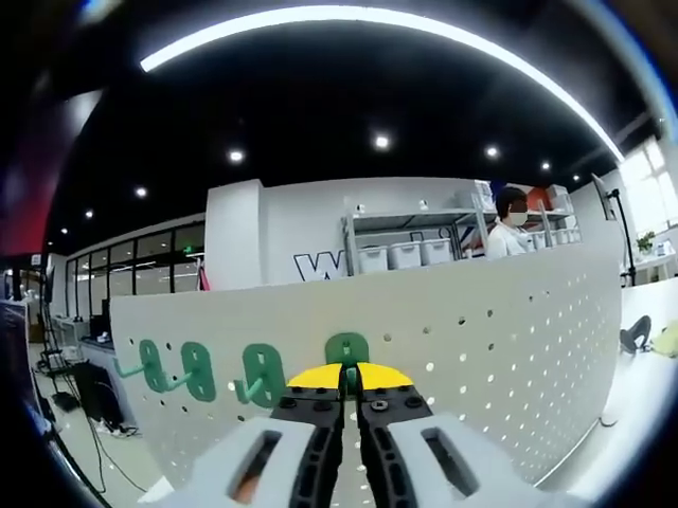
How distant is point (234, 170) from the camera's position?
261.9cm

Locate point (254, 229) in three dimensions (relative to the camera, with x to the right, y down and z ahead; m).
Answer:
(-1.000, -0.331, 2.332)

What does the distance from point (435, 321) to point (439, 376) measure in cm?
3.8

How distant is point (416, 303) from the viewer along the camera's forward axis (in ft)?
0.424

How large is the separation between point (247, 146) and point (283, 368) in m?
2.826

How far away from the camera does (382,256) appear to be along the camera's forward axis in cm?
208.3

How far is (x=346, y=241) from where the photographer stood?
2629mm

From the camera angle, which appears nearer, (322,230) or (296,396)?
(296,396)

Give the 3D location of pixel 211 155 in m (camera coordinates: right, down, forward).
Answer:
(-1.695, -1.319, 2.251)

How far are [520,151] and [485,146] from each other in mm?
806

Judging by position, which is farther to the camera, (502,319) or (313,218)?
(313,218)

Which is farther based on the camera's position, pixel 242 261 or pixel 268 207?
pixel 268 207

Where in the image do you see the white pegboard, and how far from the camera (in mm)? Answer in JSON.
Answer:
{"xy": [509, 350], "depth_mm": 126}

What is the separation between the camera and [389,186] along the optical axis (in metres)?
2.833

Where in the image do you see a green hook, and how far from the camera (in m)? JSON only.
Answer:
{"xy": [345, 350], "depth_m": 0.122}

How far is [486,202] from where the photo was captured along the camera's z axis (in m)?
2.296

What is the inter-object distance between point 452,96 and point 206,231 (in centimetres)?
322.5

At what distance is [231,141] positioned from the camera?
84.42 inches

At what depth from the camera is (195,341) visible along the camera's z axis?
0.117 metres
